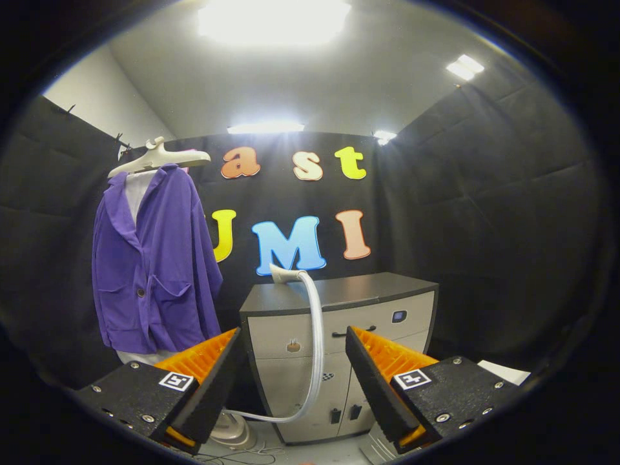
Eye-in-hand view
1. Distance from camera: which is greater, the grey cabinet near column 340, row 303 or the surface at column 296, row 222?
surface at column 296, row 222
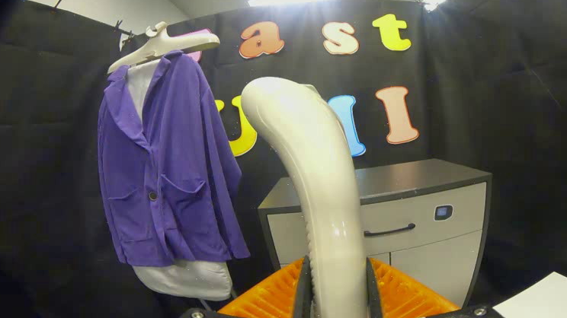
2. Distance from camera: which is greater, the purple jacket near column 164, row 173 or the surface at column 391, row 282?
purple jacket near column 164, row 173
